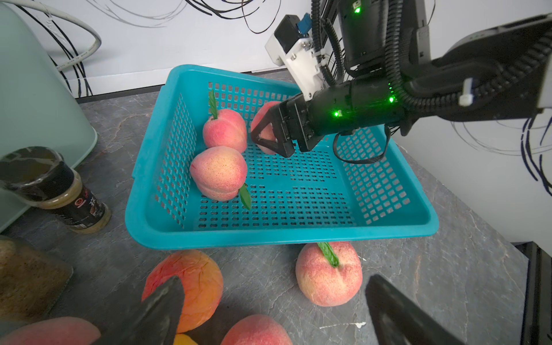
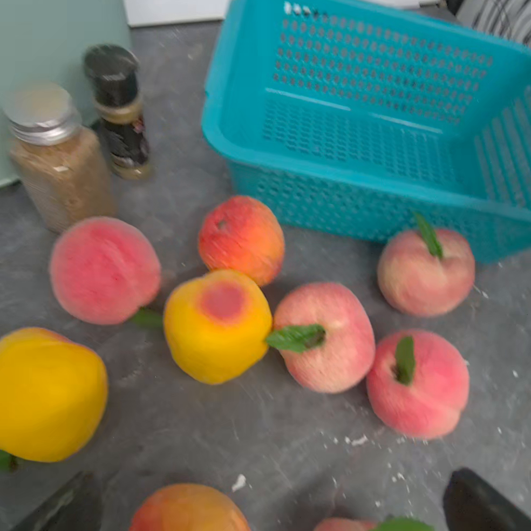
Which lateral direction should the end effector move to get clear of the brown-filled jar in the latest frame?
right

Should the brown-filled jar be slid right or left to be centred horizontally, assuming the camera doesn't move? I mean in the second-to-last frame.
right

